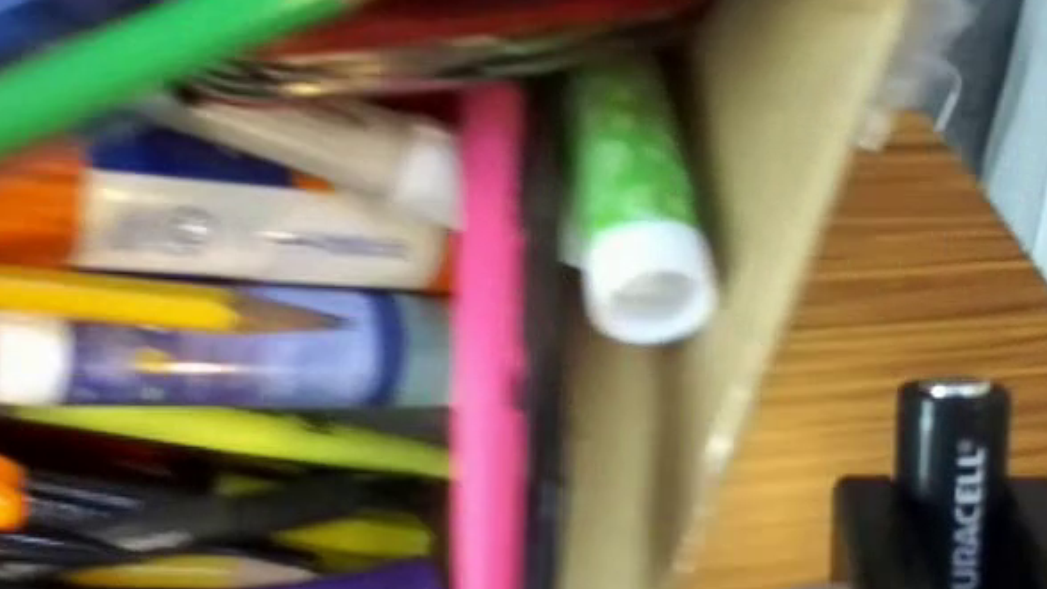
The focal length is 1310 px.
<question>Does the green pencil or the pink pen sit farther from the camera? Answer in JSON.</question>
<answer>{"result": "pink pen"}</answer>
<question>Could you tell me the width of the green tube? Measure in millimeters. Answer in JSON.</question>
<answer>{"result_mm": 21}</answer>
<question>Give me the depth of the battery. Measure in millimeters. Answer in JSON.</question>
<answer>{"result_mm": 156}</answer>
<question>What is the longest dimension of the green tube? Measure in millimeters. Answer in JSON.</question>
<answer>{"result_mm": 52}</answer>
